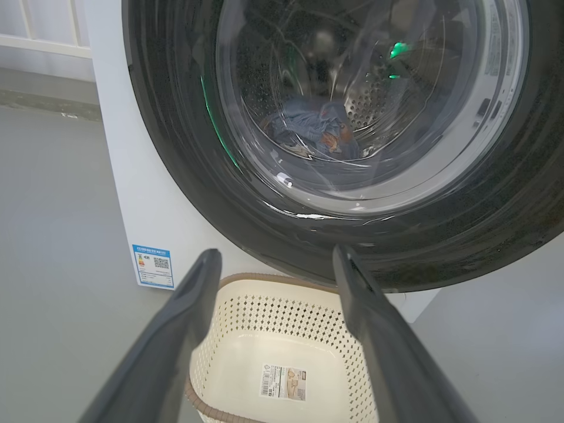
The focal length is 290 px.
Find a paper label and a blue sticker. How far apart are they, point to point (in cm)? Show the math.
Paper label: at (282, 379), depth ≈ 45.8 cm
Blue sticker: at (152, 257), depth ≈ 48.3 cm
Difference in the image plane ≈ 29.4 cm
Depth difference = 48.3 - 45.8 = 2.5 cm
Total distance = sqrt(difference in the image plane^2 + depth difference^2) = sqrt(29.4^2 + 2.5^2) = 29.5 cm
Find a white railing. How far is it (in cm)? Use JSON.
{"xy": [0, 37], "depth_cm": 95.5}
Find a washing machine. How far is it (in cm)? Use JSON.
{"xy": [410, 130], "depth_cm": 37.8}
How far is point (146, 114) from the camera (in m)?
0.303
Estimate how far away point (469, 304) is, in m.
0.651
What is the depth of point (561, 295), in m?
0.726
